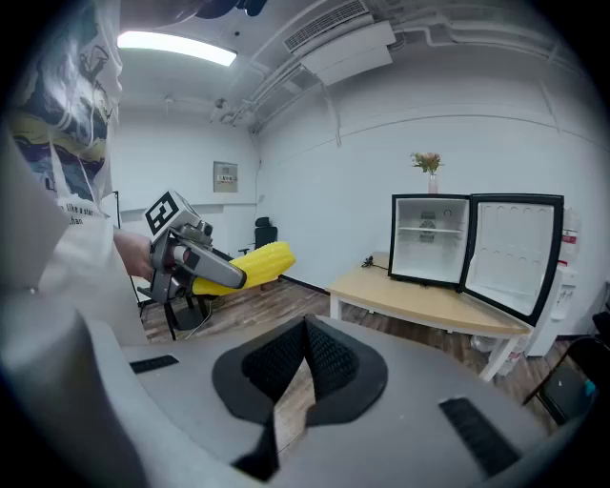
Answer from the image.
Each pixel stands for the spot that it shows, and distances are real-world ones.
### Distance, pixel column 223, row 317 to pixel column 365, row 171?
about 2.29 m

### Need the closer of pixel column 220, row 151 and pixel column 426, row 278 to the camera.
pixel column 426, row 278

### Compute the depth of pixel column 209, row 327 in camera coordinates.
about 1.27 m

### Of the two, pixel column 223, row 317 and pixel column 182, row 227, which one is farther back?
pixel column 223, row 317

